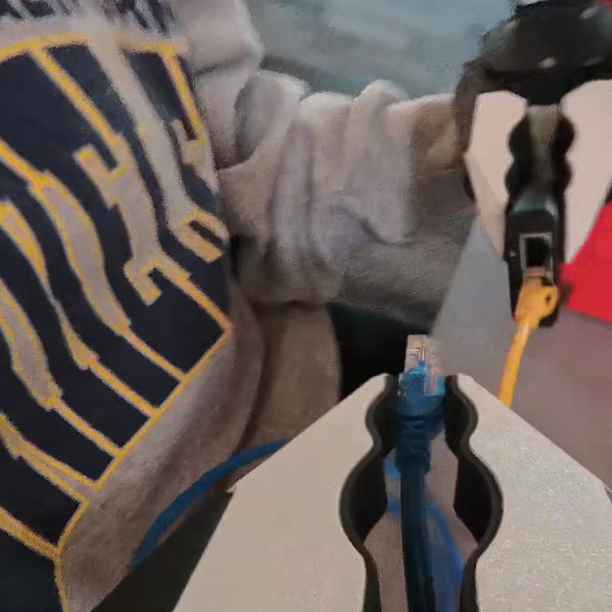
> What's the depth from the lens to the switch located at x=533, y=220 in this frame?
Maybe 24.2 cm.
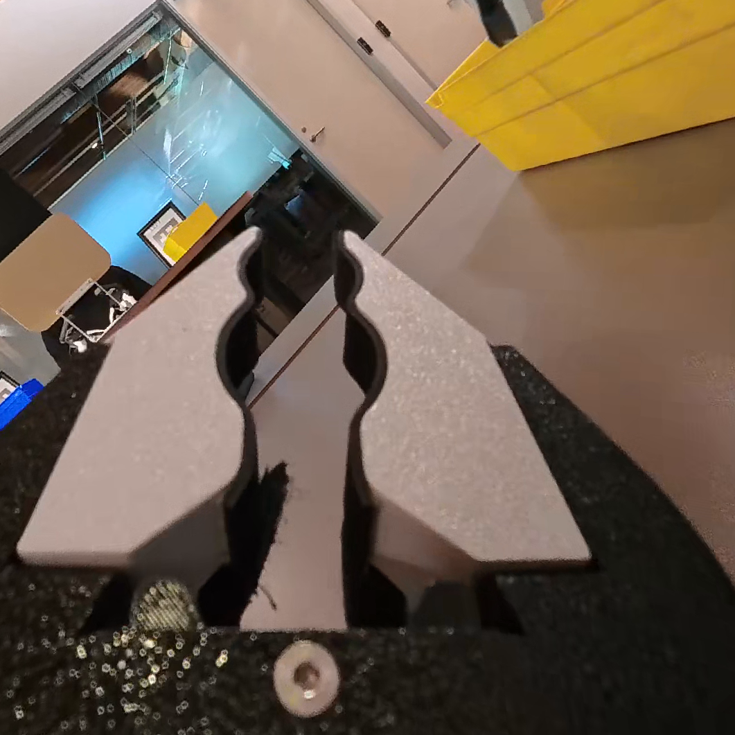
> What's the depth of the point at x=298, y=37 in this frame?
Maybe 412.6 cm.
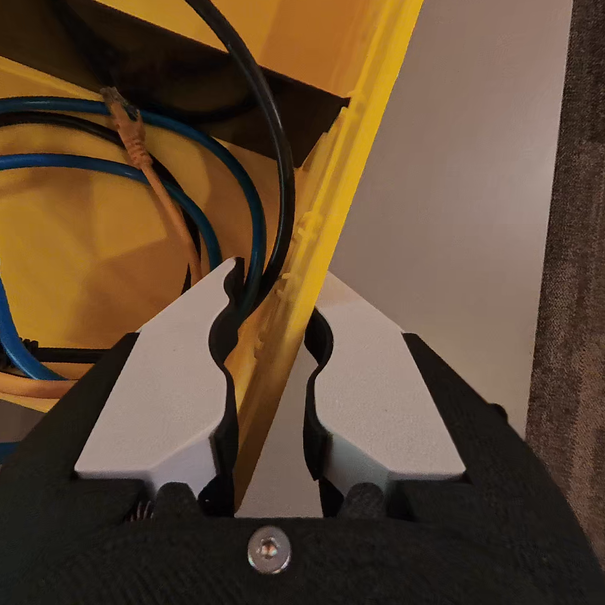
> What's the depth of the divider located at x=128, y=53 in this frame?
Maybe 14.0 cm.
